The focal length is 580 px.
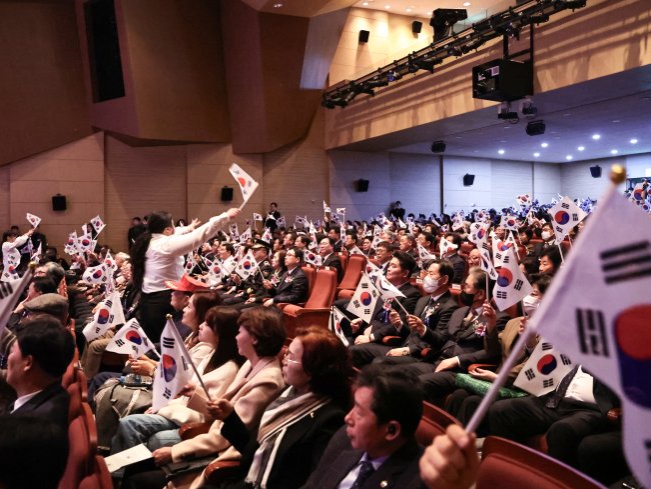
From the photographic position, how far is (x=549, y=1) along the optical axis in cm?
851

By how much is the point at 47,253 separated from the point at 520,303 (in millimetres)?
9632

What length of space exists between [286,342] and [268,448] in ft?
3.00

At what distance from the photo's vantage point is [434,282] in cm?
434

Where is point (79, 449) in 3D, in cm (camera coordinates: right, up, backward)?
(-84, -70, -198)

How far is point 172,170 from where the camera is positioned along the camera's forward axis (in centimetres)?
1612

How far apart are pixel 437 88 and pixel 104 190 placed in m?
9.09

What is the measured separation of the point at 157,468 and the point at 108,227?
1398cm

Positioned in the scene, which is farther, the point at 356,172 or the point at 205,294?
the point at 356,172

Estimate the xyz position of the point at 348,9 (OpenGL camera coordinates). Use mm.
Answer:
(626, 6272, -15483)

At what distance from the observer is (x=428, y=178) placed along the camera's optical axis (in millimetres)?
19938

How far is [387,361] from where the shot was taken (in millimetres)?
3832

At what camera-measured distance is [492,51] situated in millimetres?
10496

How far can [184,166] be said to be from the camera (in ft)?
53.3

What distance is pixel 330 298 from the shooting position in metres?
6.42

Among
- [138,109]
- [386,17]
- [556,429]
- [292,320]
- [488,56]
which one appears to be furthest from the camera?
[386,17]

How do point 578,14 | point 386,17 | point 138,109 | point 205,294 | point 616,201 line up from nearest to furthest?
1. point 616,201
2. point 205,294
3. point 578,14
4. point 138,109
5. point 386,17

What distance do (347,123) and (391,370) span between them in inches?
579

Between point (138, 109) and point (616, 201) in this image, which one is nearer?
point (616, 201)

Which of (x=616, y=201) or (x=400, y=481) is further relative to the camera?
(x=400, y=481)

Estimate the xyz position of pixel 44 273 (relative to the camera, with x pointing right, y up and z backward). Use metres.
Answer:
(-2.36, -0.24, -4.83)

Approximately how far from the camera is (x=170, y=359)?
2.44m

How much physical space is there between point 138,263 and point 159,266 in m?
0.23
